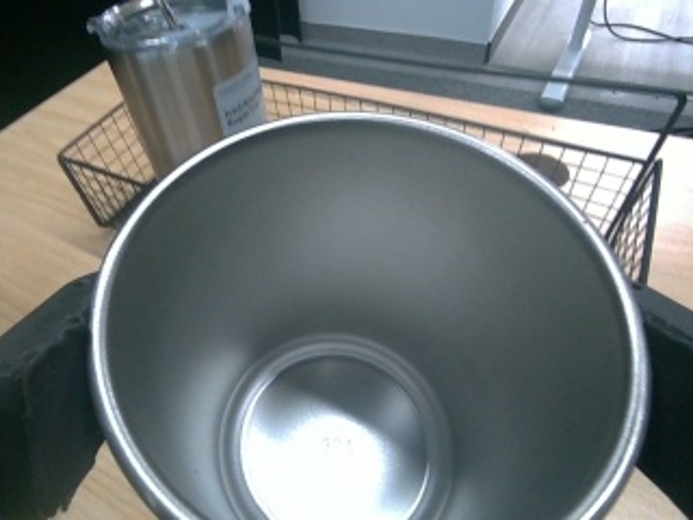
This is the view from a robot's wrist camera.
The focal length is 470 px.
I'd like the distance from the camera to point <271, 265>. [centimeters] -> Depth: 9.9 cm.
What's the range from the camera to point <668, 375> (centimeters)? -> Its depth is about 7.2 cm.
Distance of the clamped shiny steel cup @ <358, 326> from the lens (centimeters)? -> The camera is 11.4 cm from the clamped shiny steel cup @ <358, 326>.
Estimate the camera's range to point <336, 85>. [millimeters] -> I'd estimate 517 mm.
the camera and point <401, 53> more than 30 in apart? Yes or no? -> Yes
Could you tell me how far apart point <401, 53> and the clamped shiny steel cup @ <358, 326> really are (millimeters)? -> Just about 1936 mm.
